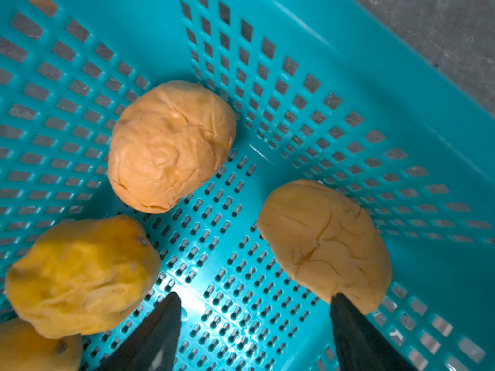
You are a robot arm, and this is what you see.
Gripper needs to go left or right to reach the potato seen at [325, 243]?
Right
I'd like to know the vertical offset, gripper frame, from my fingers' line to the potato seen at [325, 243]. (in m)
0.010 m up
Along the viewing direction, how far away is the potato seen at [325, 243]? (in m)
0.112 m
